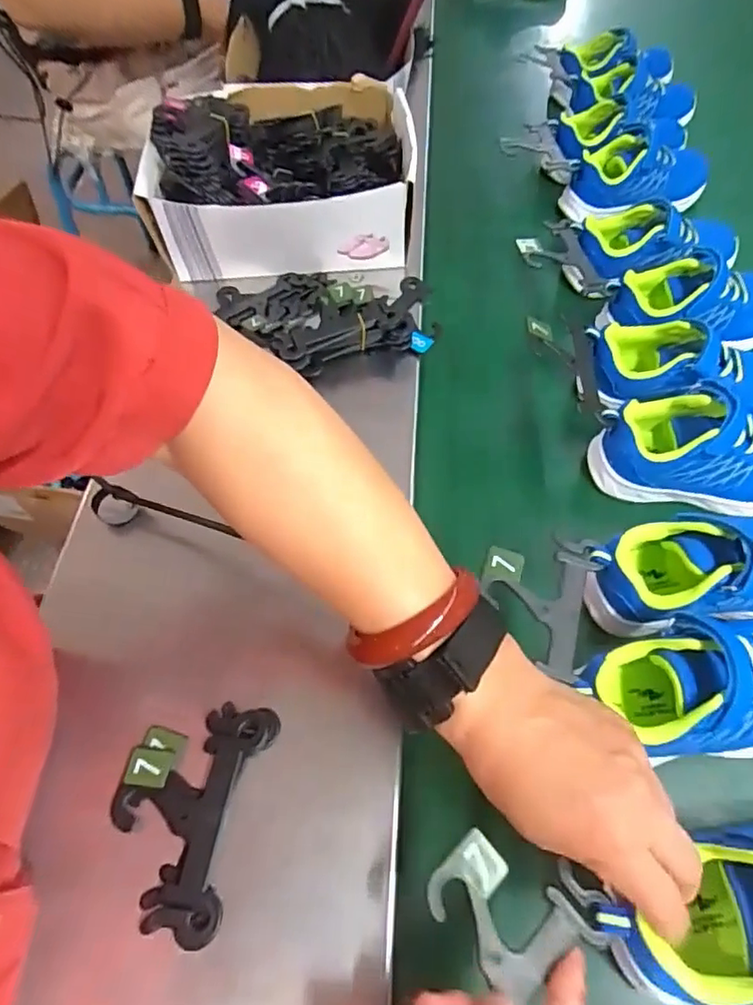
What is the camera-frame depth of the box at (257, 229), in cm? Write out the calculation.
Edge pixels: (134, 181), (415, 179)
Actual size parallel to the image plane ≈ 27.3 cm
Size in the image = sqrt((415 - 134)^2 + (181 - 179)^2) = 281 px
Focal length ≈ 590 px
Distance = focal length * actual size / size in the image = 590 * 27.3 / 281 = 57.3 cm
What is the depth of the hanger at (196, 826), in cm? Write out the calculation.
Edge pixels: (213, 709), (143, 935)
Actual size parallel to the image plane ≈ 12.8 cm
Size in the image = sqrt((213 - 143)^2 + (935 - 709)^2) = 237 px
Distance = focal length * actual size / size in the image = 590 * 12.8 / 237 = 31.9 cm
